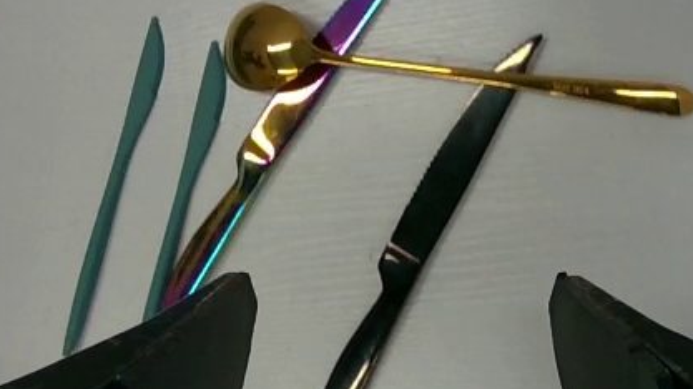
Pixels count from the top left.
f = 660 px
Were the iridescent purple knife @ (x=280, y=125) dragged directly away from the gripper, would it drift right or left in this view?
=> Left
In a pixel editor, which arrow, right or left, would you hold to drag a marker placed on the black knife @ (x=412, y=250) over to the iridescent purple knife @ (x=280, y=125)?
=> Left
